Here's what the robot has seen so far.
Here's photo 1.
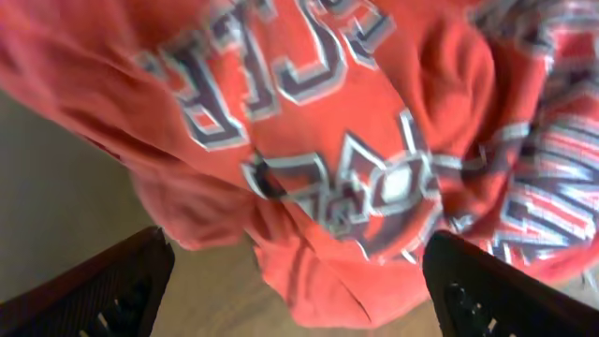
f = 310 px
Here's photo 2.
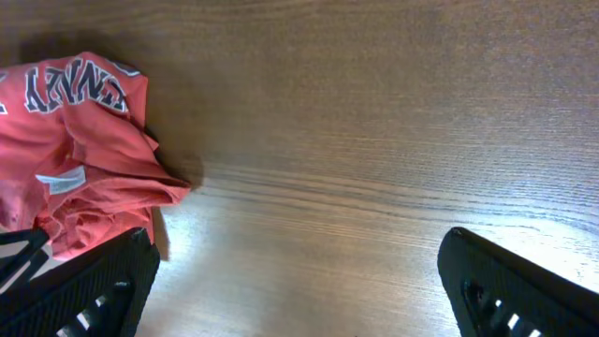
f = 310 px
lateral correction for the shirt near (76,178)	left
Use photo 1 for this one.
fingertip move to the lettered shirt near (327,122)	right: 12 mm, up: 37 mm, forward: 48 mm
